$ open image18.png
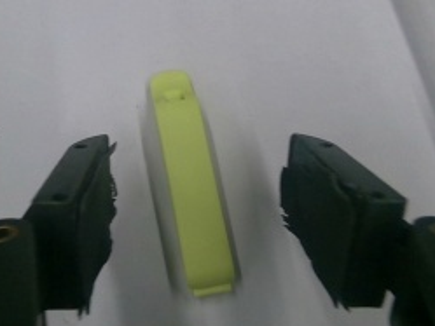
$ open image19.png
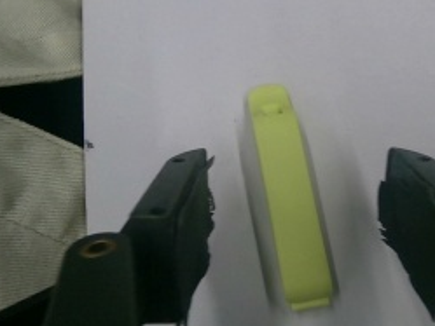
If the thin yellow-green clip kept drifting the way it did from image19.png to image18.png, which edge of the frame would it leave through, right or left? left
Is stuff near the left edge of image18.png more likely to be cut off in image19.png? no
